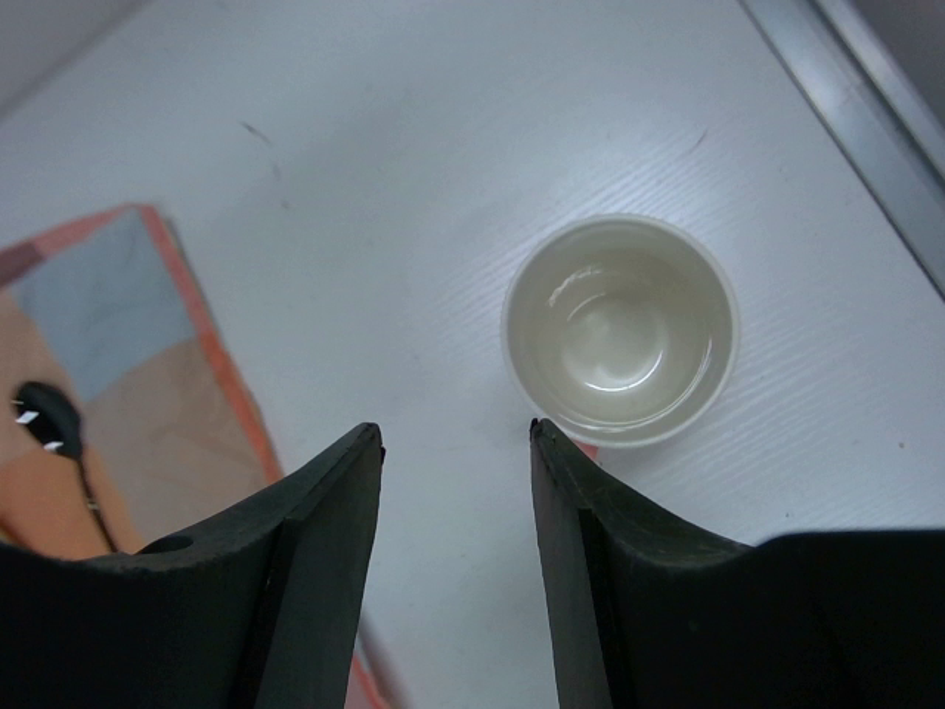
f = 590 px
end effector tip to the cup at (620,328) distance ... 17.1 centimeters
fingers to the metal rail at (857,104) forward along the gripper's axis ... 19.5 centimeters
lateral correction for the metal rail at (857,104) ... right
